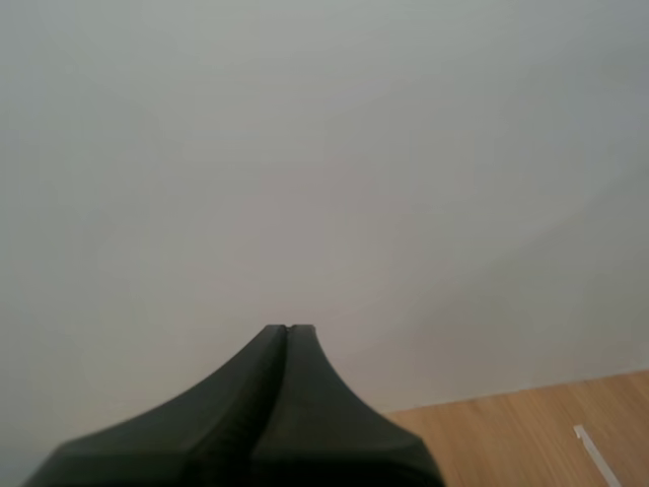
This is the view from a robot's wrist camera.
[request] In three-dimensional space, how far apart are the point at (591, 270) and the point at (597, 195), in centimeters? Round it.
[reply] 10 cm or so.
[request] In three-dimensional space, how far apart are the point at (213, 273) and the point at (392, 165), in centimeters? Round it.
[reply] 19 cm or so.
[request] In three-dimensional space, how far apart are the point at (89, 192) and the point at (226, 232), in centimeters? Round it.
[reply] 11 cm or so.
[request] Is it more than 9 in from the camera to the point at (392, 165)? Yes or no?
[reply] Yes.
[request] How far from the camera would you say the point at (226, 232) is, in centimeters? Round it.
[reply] About 34 cm from the camera.
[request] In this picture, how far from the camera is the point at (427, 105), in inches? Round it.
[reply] That's 11 in.
